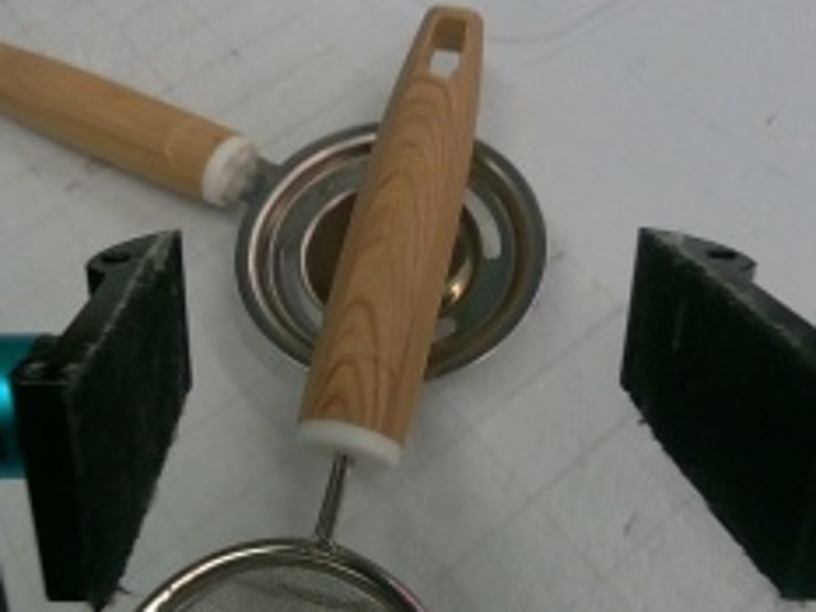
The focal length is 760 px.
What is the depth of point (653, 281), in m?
0.100
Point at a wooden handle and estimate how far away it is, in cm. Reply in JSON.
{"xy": [372, 347], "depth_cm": 14.3}
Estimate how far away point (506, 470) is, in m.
0.160
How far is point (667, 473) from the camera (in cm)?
15.5
